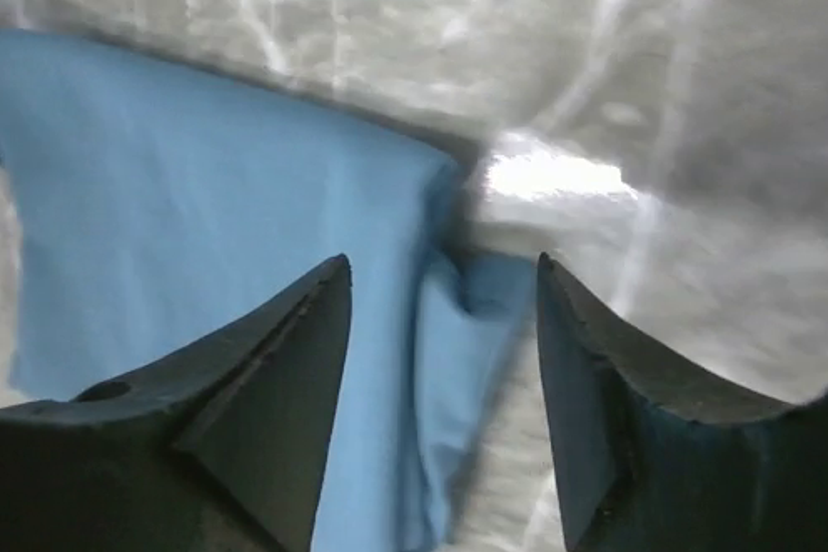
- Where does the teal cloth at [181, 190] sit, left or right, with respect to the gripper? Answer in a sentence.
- Compared with the jaws, the teal cloth at [181, 190] is off to the left.
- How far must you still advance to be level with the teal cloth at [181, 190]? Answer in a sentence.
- To be level with the teal cloth at [181, 190], the gripper must still advance 6.1 cm.
